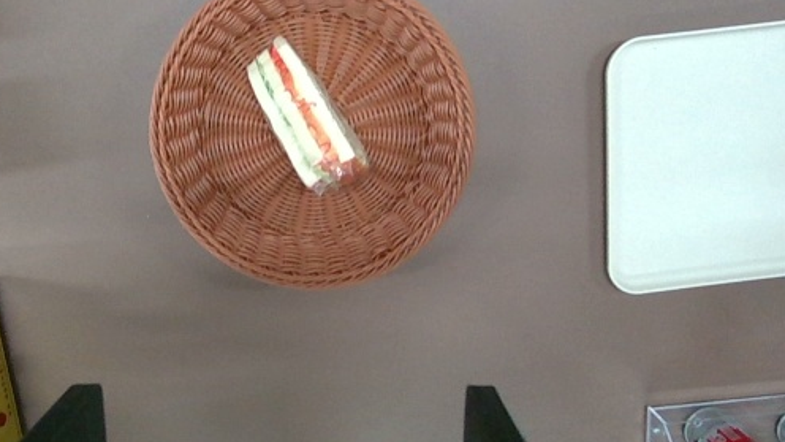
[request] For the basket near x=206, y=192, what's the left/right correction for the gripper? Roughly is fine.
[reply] left by 11 cm
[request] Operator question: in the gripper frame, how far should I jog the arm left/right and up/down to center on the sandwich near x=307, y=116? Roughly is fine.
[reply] left by 1 cm, then up by 6 cm
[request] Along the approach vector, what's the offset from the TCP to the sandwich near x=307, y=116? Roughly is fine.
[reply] ~36 cm
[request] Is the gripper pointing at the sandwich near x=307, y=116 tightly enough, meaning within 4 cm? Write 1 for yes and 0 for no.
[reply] 0
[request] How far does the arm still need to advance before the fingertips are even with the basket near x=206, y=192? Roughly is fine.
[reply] ~43 cm
